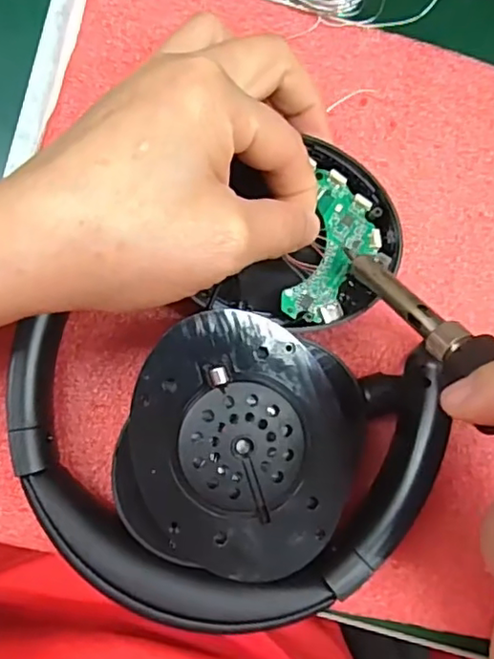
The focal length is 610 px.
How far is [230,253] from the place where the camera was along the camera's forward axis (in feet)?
0.565

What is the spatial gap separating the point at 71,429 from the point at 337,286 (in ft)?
0.375

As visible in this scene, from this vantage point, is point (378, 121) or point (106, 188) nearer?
point (106, 188)

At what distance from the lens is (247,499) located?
0.653 feet

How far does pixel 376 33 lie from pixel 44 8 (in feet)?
0.453

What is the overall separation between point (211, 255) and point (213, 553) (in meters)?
0.099

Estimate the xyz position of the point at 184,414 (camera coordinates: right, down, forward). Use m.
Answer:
(-0.020, 0.028, 0.198)

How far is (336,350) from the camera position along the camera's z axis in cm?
24.5

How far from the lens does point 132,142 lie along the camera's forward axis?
0.519ft

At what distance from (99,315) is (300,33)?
0.466 feet

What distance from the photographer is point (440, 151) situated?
0.832 feet

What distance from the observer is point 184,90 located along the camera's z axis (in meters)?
0.164

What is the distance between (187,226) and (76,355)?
0.091 m

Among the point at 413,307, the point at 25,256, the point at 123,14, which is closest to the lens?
the point at 25,256

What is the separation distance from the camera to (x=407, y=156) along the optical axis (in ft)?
0.828

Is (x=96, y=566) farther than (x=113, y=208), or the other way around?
(x=96, y=566)

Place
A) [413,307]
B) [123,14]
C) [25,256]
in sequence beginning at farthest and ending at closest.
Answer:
[123,14] → [413,307] → [25,256]

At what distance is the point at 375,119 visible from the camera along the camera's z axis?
0.821 feet

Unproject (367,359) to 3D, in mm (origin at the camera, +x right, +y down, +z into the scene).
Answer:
(48, 12, 247)

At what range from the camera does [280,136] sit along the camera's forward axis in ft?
0.626

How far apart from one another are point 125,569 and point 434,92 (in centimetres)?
22.1

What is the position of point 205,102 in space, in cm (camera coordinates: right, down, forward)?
(-1.1, -6.3, 16.4)
